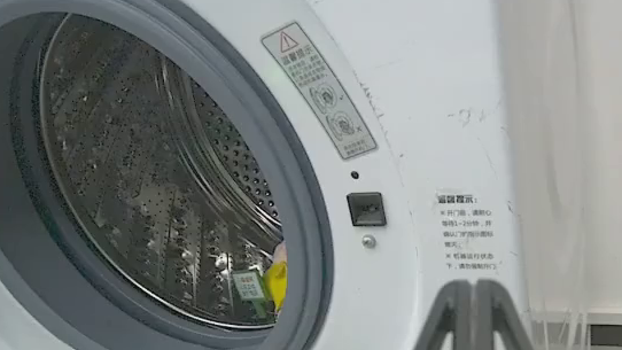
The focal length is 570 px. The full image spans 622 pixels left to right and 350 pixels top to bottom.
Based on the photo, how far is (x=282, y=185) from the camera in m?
0.371

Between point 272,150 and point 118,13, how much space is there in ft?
0.389

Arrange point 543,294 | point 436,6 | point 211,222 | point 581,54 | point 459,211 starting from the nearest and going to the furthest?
point 436,6 → point 459,211 → point 543,294 → point 211,222 → point 581,54

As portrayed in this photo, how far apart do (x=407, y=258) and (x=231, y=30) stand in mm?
166

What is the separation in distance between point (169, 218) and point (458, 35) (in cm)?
45.4

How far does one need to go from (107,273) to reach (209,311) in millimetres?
102

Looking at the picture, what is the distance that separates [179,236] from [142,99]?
14.4 cm

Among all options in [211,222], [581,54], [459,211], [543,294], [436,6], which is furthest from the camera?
[581,54]

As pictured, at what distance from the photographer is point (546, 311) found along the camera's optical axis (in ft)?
1.169

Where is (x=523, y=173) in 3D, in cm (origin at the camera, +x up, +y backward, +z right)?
(0.3, -29.1, 11.2)

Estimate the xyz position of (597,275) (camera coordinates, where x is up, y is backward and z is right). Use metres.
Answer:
(-0.151, -0.801, 0.440)

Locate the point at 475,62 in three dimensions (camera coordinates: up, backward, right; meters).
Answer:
(0.055, -0.272, 0.078)

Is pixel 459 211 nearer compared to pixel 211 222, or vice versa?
pixel 459 211

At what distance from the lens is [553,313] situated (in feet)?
1.286

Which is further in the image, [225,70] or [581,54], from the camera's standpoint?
[581,54]

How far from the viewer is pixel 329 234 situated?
15.01 inches

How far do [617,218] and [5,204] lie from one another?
0.731 m

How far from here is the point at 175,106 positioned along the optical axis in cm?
63.6

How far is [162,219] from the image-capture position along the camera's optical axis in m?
0.654

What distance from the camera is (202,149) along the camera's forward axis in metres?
0.655

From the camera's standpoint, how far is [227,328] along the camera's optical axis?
0.582 metres

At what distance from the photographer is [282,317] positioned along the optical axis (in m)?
0.414
